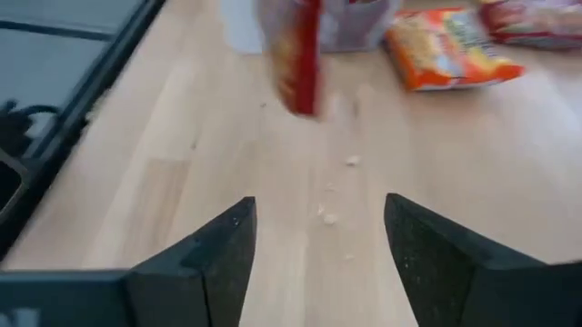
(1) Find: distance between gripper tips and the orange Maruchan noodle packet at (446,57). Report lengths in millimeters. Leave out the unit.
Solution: 272
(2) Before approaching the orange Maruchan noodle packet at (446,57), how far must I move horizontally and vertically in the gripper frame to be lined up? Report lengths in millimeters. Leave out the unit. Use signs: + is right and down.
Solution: [147, -51]
